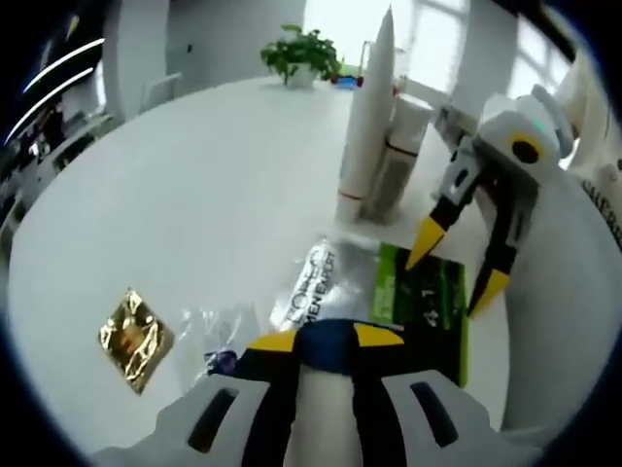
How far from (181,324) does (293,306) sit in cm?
8.6

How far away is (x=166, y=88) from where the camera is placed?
2.280 ft

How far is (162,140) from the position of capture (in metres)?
0.323

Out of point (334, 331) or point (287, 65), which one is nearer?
point (334, 331)

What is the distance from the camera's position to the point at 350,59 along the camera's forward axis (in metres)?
1.645

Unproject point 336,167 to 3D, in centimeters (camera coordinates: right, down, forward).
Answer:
(2.8, -9.0, 27.5)

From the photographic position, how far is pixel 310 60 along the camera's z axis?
658mm

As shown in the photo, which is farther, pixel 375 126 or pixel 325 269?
pixel 325 269

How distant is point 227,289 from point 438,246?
20.6cm

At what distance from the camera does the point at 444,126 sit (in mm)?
1743

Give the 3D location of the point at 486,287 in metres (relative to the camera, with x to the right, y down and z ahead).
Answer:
(0.144, 0.046, 0.126)

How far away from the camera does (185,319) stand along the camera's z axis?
11.8cm

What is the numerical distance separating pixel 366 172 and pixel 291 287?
107mm

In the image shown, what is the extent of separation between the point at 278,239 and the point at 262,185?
0.086 metres

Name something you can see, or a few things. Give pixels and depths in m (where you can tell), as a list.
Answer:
- white table (214, 195): 0.211 m
- gold sachet (134, 339)
- potted plant (301, 53)

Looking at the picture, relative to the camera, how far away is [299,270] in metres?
0.157

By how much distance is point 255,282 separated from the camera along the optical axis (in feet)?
0.483

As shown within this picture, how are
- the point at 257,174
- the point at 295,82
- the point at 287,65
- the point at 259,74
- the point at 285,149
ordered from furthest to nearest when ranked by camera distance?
the point at 259,74
the point at 295,82
the point at 287,65
the point at 285,149
the point at 257,174
